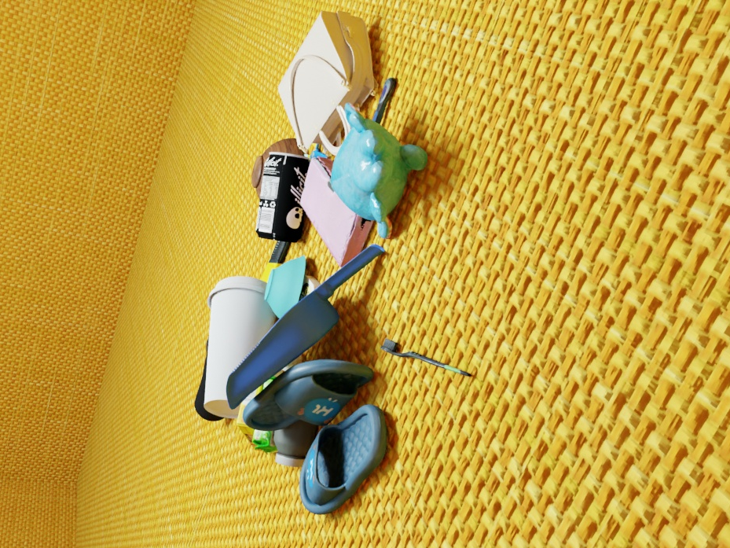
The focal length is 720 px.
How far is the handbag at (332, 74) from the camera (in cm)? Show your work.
Opposite edges: (363, 22), (295, 140)
Real size across the line of sight ≈ 21.3 cm
Apparent size = sqrt((363 - 295)^2 + (140 - 22)^2) = 136 px
Depth = focal length * real size / apparent size = 720 * 21.3 / 136 = 112.8 cm
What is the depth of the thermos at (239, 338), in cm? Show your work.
Opposite edges: (242, 276), (236, 417)
Real size across the line of sight ≈ 23.9 cm
Apparent size = sqrt((242 - 236)^2 + (417 - 276)^2) = 141 px
Depth = focal length * real size / apparent size = 720 * 23.9 / 141 = 122.0 cm
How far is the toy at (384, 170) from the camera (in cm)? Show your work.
Opposite edges: (343, 110), (427, 162)
Real size across the line of sight ≈ 12.3 cm
Apparent size = sqrt((427 - 343)^2 + (162 - 110)^2) = 99 px
Depth = focal length * real size / apparent size = 720 * 12.3 / 99 = 89.5 cm
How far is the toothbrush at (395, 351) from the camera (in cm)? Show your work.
Opposite edges: (384, 340), (470, 376)
Real size across the line of sight ≈ 10.5 cm
Apparent size = sqrt((470 - 384)^2 + (376 - 340)^2) = 93 px
Depth = focal length * real size / apparent size = 720 * 10.5 / 93 = 81.3 cm
